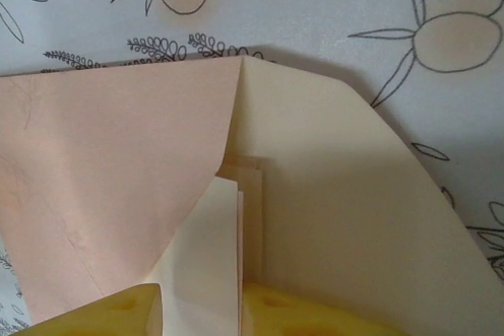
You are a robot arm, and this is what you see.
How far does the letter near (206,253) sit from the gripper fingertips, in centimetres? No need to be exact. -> ~1 centimetre
